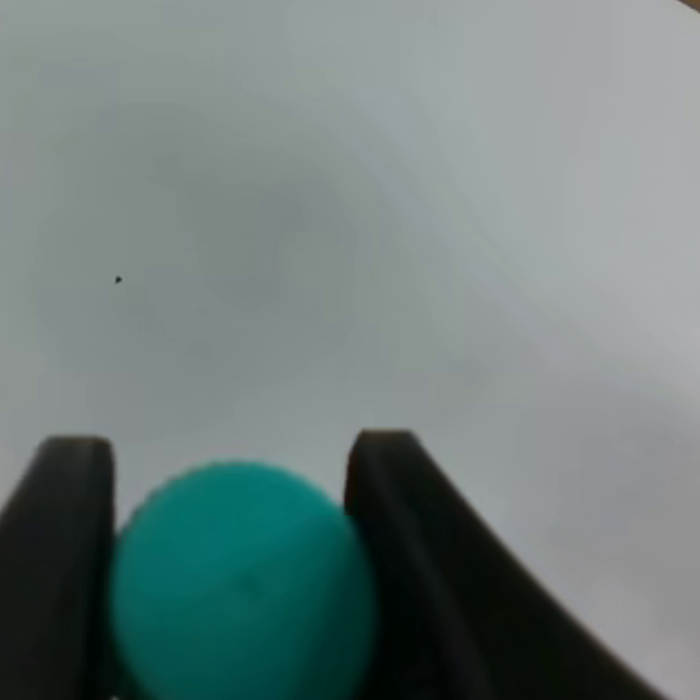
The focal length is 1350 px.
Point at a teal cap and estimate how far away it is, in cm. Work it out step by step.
Pixel: (243, 607)
Edges: (112, 595), (374, 595)
Apparent span = 374 - 112 = 262 px
Physical span ≈ 1.9 cm
Distance = focal length · physical span / apparent span = 1350 · 1.9 / 262 = 9.8 cm
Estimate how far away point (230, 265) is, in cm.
44.4
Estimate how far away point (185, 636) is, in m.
0.09
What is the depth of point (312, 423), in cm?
41.7
